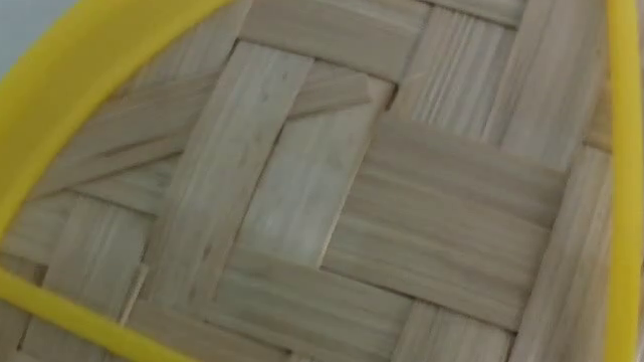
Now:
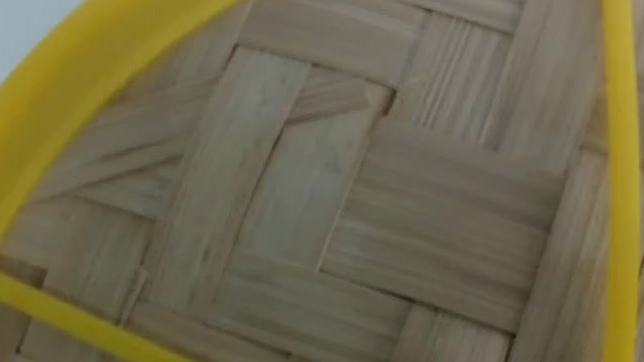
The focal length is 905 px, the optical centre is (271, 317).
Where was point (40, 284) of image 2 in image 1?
moved
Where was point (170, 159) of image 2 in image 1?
moved
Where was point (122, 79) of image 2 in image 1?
moved
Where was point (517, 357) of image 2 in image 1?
moved
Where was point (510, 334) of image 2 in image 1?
moved
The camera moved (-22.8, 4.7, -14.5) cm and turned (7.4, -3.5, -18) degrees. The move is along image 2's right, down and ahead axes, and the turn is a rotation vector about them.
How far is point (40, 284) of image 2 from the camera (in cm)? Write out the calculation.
In image 1: it moved, so can't triangulate
Depth: about 13.8 cm
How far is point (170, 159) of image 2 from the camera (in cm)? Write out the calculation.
In image 1: it moved, so can't triangulate
Depth: about 13.6 cm
